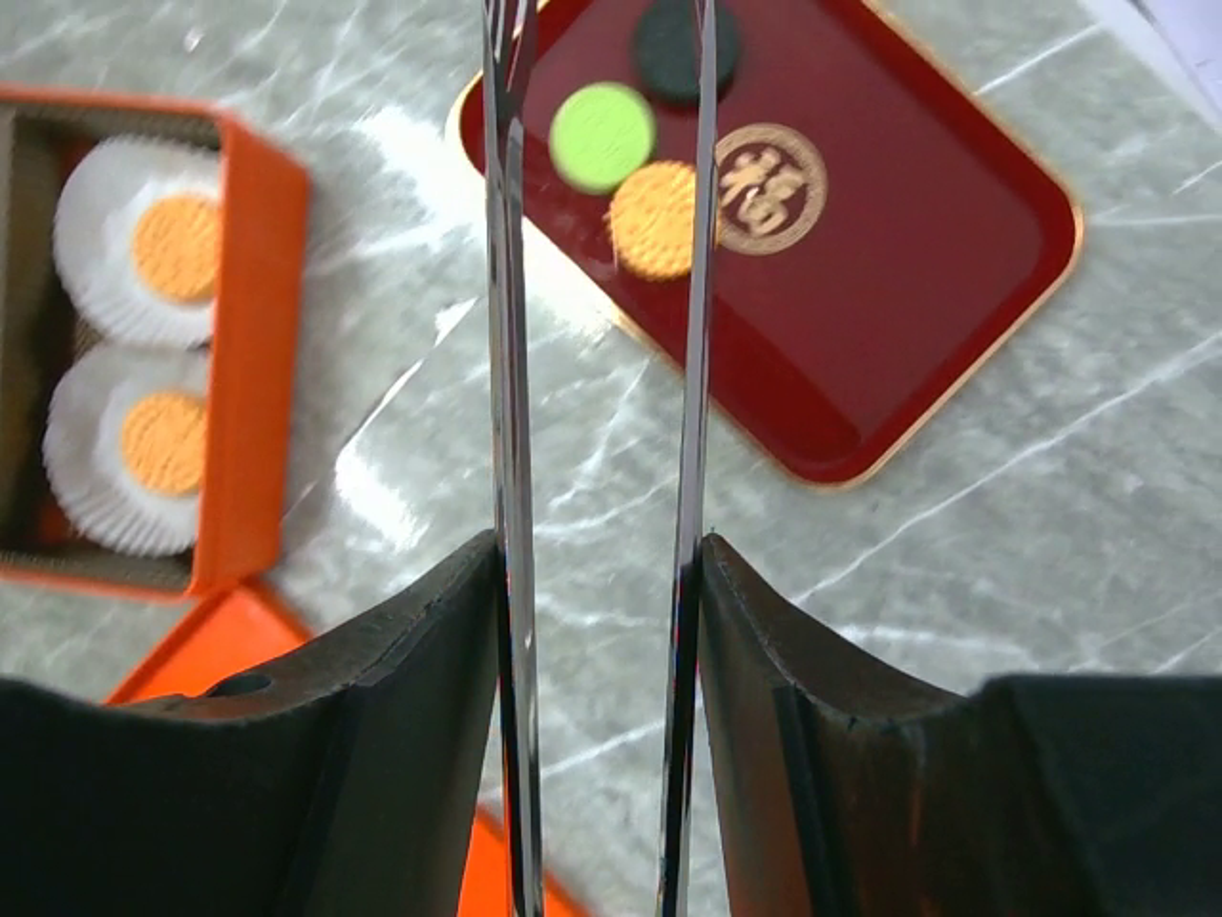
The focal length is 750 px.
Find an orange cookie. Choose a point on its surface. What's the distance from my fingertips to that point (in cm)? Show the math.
Where the fingertips would meet: pixel (598, 548), depth ≈ 14.9 cm
Orange cookie: pixel (163, 428), depth ≈ 34.2 cm
Ahead = object depth - fingertip depth = 34.2 - 14.9 = 19.3 cm
Right of the fingertips ≈ -20.7 cm
Down from the fingertips ≈ -3.0 cm
Total distance = √(ahead² + right² + down²) = √(19.3² + (-20.7)² + (-3.0)²) = 28.5 cm
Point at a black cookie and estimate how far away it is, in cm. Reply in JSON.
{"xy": [669, 37], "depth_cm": 31.7}
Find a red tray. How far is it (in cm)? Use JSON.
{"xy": [919, 237], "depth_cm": 32.7}
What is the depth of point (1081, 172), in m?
0.324
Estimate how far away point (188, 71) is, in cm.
34.5
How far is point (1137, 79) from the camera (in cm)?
32.0
